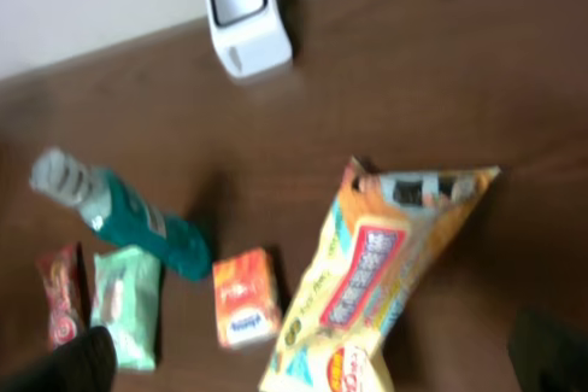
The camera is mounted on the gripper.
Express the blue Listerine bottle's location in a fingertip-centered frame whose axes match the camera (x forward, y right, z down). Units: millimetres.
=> (200, -130, -20)
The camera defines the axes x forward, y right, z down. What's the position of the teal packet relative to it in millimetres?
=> (368, -165, 94)
